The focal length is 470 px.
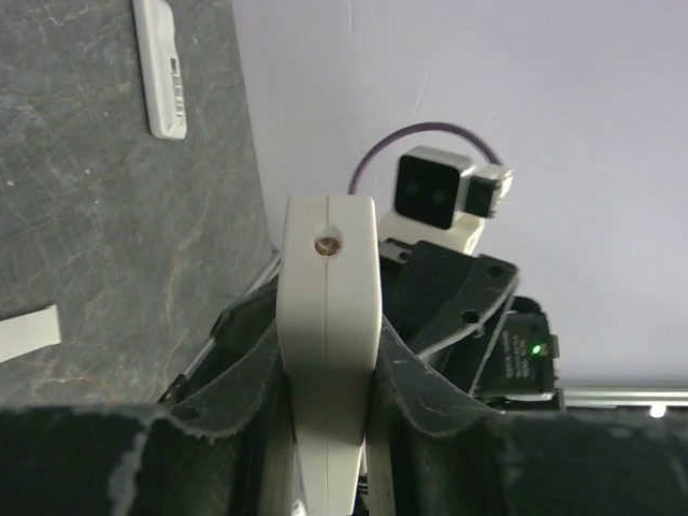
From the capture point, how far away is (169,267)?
461 millimetres

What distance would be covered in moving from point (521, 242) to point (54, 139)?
0.67 m

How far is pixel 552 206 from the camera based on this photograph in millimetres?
740

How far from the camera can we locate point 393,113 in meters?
0.72

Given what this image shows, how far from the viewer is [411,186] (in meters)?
0.29

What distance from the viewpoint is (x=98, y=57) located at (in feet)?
1.21

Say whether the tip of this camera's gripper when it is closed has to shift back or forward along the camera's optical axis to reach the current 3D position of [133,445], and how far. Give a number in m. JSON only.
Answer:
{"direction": "back", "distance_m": 0.108}

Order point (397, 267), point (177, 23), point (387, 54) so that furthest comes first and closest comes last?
1. point (387, 54)
2. point (177, 23)
3. point (397, 267)

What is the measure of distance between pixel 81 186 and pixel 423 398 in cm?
34.7

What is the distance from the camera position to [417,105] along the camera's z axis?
71.3 cm

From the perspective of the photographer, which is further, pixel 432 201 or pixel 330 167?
pixel 330 167

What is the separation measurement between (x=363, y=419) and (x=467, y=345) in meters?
0.13

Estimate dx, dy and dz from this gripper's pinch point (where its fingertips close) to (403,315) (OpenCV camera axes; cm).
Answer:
(3.5, 1.1, 9.3)

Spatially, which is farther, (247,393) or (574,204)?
(574,204)

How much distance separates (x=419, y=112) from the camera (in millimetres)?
715

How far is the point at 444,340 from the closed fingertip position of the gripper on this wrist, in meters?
0.07

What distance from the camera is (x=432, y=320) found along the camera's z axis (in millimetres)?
213

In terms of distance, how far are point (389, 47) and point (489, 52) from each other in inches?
5.69

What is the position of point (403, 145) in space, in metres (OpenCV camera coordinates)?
(0.093, -0.177, 0.734)

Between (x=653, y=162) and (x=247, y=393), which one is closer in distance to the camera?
(x=247, y=393)

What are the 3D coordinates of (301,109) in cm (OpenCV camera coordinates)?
(-6.8, -23.5, 73.3)

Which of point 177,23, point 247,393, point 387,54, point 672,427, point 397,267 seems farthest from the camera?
point 387,54

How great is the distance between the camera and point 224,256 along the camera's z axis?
0.59 meters

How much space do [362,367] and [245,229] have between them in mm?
595

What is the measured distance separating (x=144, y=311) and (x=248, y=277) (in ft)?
0.86

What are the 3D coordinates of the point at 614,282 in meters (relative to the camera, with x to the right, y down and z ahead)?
(0.445, 0.040, 0.768)

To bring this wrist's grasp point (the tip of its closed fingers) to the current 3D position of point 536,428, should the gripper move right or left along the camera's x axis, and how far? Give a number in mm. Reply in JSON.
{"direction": "right", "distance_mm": 21}
